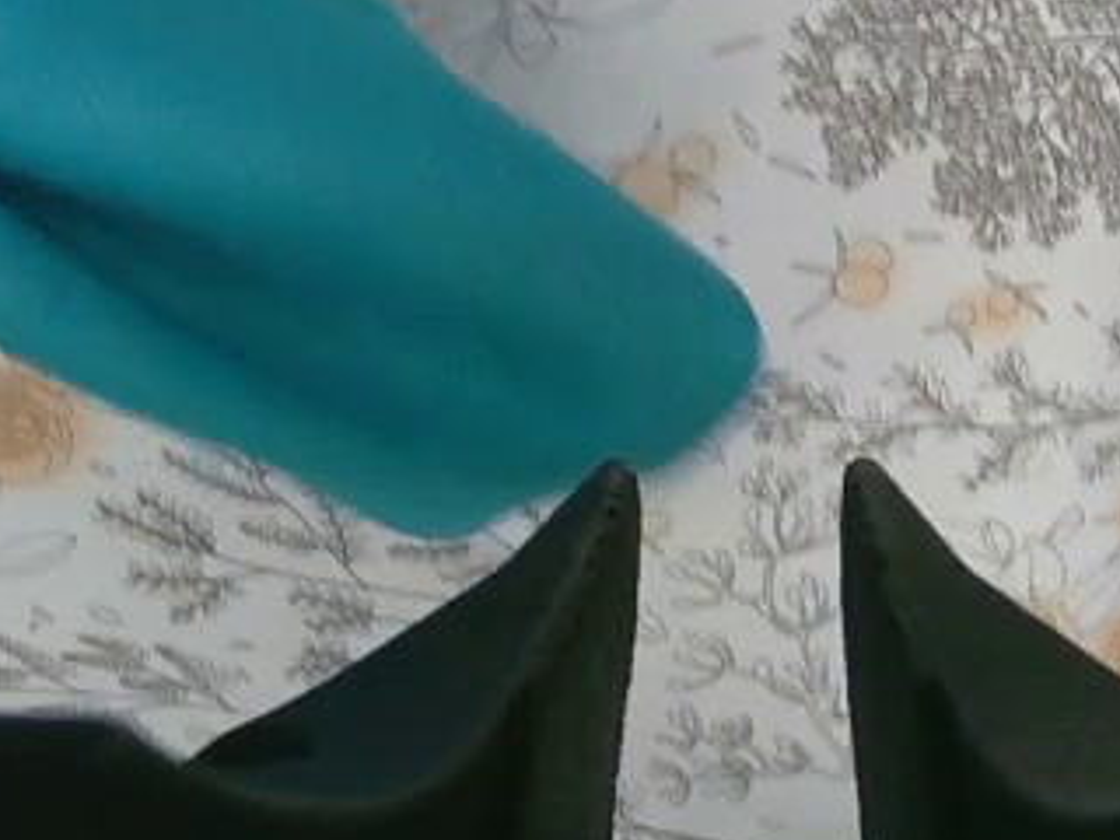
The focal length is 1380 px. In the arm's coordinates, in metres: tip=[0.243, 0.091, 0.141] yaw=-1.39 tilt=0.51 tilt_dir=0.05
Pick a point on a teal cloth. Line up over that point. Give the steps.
Teal cloth: pixel (5, 8)
Going straight down, the gripper lands at: (701, 176)
Offset right in the image ≈ -0.105 m
Offset up in the image ≈ 0.041 m
Image right, in the arm's axes = (cos(yaw), sin(yaw)) = (cos(-1.39), sin(-1.39)) = (0.180, -0.984)
Image up, in the arm's axes = (-sin(yaw), cos(yaw)) = (0.984, 0.180)
Move = offset right × image right + offset up × image up = -0.105 × (0.180, -0.984) + 0.041 × (0.984, 0.180) = (0.021, 0.111) m
Target = tip + move = (0.243, 0.091) + (0.021, 0.111) = (0.264, 0.202) m
Distance to move = √(0.021² + 0.111²) = 0.113 m
Lined up before moving (within 0.02 m)? 0.113 ≥ 0.02, so no
